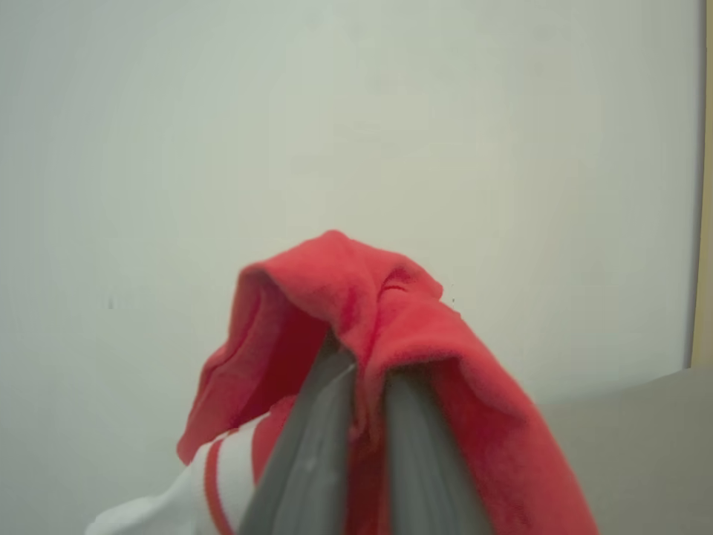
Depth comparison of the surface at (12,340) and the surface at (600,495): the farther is the surface at (12,340).
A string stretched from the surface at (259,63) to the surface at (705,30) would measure 84 cm.
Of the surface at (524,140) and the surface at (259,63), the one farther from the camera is the surface at (524,140).
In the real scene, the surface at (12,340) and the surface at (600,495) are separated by 70 cm, point to point.
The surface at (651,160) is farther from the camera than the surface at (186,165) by 20 cm.
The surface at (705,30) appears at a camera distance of 63 cm.
